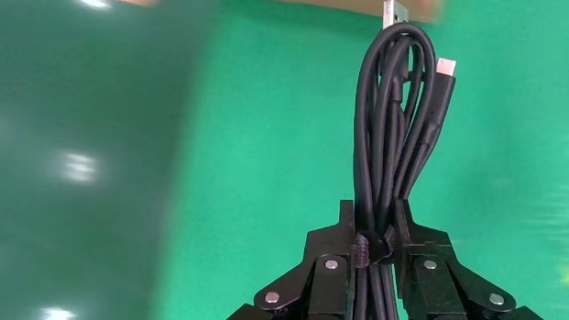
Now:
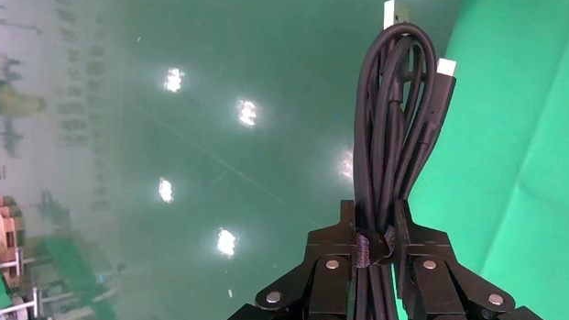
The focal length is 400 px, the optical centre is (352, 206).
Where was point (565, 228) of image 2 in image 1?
hidden
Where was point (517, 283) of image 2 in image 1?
out of view
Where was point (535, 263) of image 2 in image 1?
out of view
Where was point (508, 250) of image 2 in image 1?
out of view
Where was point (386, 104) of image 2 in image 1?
moved
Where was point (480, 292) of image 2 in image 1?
on the gripper
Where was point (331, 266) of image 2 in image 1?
on the gripper
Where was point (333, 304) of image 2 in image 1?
on the gripper
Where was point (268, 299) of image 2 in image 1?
on the gripper
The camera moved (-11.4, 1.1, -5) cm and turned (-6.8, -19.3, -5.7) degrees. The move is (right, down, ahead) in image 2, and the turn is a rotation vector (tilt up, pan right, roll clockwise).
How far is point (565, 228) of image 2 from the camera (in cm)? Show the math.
Same point in image 1: hidden, so can't triangulate
Depth by eye: about 28.0 cm
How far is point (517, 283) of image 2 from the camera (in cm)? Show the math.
Same point in image 1: out of view, so can't triangulate
Depth by eye: about 30.6 cm
